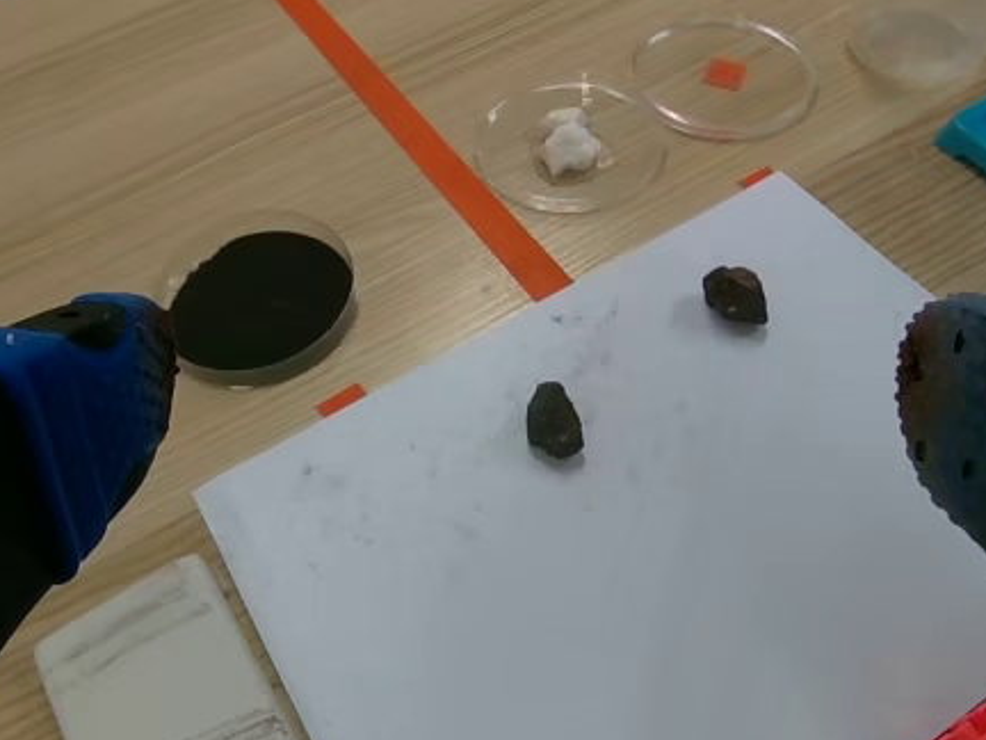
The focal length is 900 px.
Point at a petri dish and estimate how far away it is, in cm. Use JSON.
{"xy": [724, 78], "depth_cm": 45.9}
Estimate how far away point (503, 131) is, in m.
0.447
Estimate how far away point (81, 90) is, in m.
0.492
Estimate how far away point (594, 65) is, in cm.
47.4
